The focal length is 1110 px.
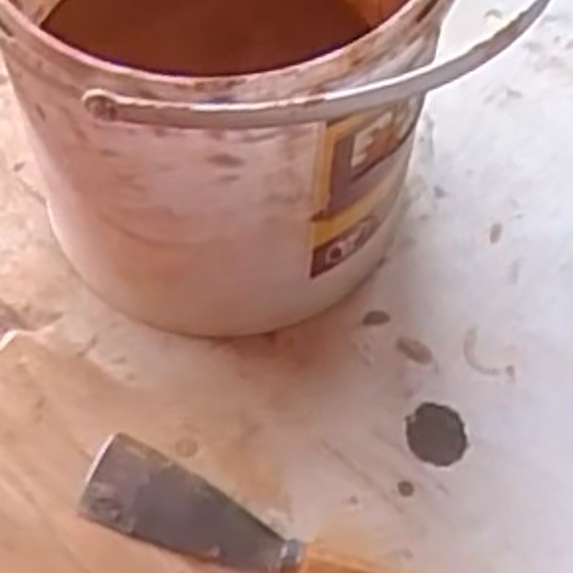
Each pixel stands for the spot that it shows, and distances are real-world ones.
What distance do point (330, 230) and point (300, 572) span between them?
0.13 meters

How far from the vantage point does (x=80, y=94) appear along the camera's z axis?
0.34 meters

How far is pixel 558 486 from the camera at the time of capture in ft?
1.59

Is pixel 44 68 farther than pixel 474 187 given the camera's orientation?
No

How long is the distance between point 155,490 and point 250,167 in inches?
6.27

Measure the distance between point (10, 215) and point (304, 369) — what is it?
161 millimetres

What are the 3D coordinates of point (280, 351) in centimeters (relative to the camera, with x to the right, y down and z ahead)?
(-0.3, 2.9, 50.8)

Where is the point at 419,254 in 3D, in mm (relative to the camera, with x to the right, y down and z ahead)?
(62, -15, 527)

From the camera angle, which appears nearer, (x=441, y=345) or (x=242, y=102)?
(x=242, y=102)

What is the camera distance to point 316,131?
0.37 m

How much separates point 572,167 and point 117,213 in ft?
0.80

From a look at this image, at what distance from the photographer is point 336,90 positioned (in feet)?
1.12

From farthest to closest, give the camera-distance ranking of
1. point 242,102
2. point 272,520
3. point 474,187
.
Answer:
point 474,187 → point 272,520 → point 242,102

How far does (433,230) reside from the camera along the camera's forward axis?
1.754ft

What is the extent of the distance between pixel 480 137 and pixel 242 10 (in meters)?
0.14

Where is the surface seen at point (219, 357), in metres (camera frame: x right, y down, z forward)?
(-0.031, 0.032, 0.507)

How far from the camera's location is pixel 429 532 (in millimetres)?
475

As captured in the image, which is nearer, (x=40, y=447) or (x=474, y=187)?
(x=40, y=447)

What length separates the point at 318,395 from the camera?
0.50 metres

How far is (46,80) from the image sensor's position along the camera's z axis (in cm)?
35.0

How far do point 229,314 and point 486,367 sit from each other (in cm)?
11.7

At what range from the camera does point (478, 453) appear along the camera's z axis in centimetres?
48.9

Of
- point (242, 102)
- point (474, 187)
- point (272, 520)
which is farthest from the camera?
point (474, 187)
